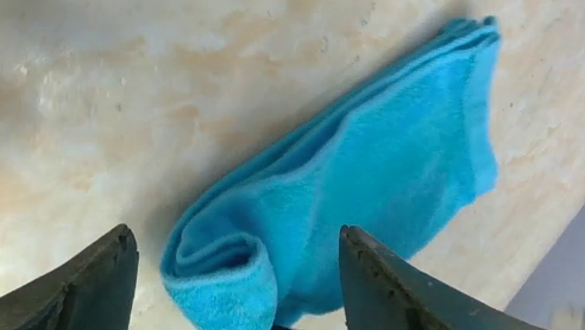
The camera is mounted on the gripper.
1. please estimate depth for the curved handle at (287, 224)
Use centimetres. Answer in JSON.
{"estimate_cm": null}
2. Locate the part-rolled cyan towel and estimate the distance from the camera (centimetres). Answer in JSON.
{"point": [366, 183], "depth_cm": 27.5}
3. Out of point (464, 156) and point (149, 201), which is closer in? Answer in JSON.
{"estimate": "point (149, 201)"}
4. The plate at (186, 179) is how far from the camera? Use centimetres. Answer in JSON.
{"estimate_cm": null}
